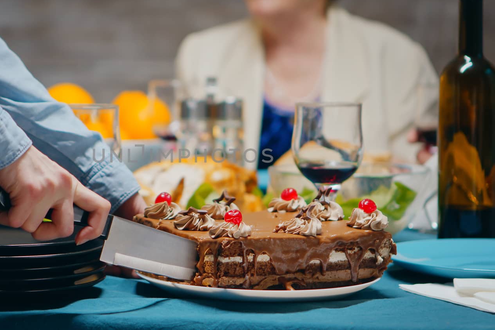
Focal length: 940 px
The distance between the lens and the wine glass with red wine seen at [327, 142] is 1170mm.
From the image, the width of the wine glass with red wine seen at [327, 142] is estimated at 86mm.
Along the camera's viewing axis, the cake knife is 949mm out.
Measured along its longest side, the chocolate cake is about 266mm.
